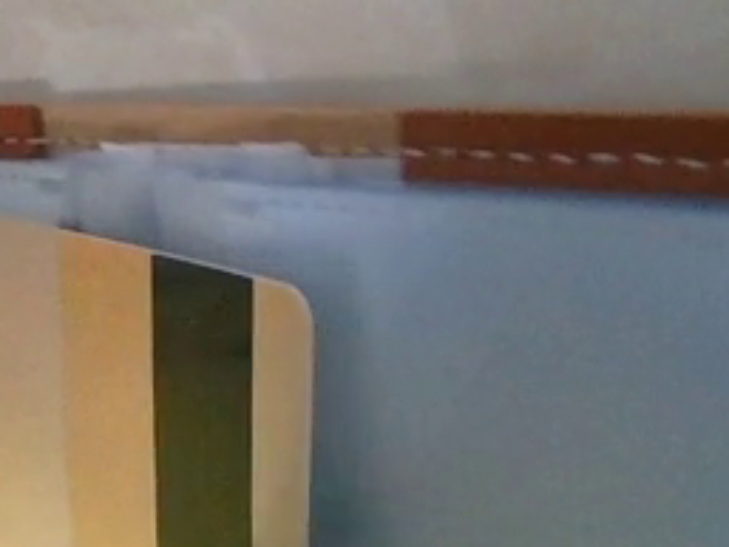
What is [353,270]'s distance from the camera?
91 mm

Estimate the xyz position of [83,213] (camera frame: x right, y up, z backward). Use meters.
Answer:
(-0.027, 0.006, -0.107)

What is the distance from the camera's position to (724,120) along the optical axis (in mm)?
77

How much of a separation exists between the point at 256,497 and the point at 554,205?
0.122 ft

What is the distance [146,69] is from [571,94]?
0.139 feet

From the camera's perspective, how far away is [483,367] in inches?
3.38

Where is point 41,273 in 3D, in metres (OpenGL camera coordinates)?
(-0.033, 0.000, -0.110)

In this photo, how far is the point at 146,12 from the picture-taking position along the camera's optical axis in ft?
0.338

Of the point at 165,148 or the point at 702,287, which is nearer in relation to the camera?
the point at 702,287

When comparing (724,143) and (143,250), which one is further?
(143,250)

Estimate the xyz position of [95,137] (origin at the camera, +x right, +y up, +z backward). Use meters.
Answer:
(-0.027, 0.013, -0.108)

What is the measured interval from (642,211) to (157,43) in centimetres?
4.9

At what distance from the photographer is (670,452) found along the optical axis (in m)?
0.080

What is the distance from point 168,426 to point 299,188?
2.7cm

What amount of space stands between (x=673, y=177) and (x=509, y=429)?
2.2cm

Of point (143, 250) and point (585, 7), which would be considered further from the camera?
point (143, 250)

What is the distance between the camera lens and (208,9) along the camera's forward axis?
0.099m

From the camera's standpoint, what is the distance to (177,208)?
10.0cm

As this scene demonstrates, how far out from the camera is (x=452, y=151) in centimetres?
8.7

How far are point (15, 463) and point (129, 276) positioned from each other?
0.096ft

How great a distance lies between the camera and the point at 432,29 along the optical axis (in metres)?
0.088
